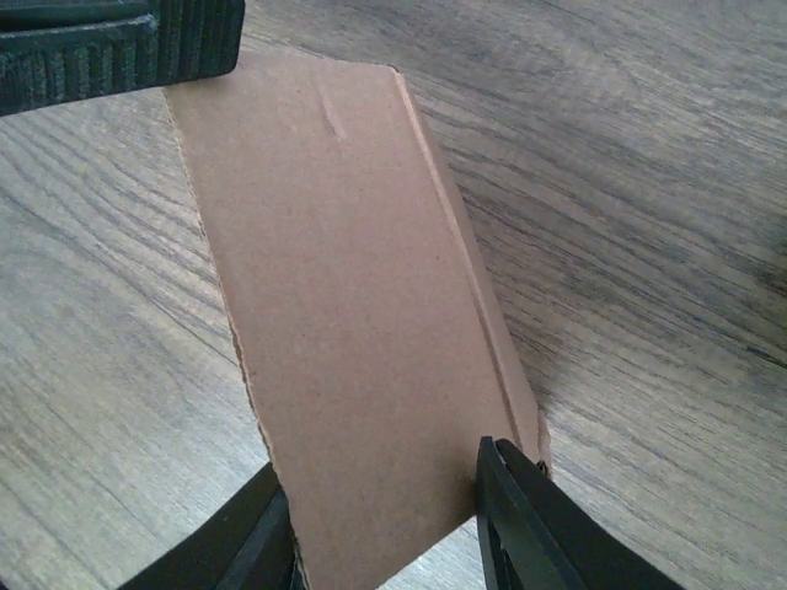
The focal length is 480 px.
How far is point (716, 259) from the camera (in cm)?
19.0
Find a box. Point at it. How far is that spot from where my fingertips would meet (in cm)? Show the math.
Where the fingertips would meet: pixel (399, 468), depth: about 9.5 cm
Box: pixel (378, 357), depth: about 9.3 cm
Ahead = object depth - fingertip depth = 9.3 - 9.5 = -0.2 cm
Right of the fingertips: about -0.4 cm
Down from the fingertips: about -2.2 cm
Distance = sqrt(ahead^2 + right^2 + down^2) = sqrt((-0.2)^2 + (-0.4)^2 + (-2.2)^2) = 2.2 cm
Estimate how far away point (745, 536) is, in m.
0.178
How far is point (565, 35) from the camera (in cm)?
21.5
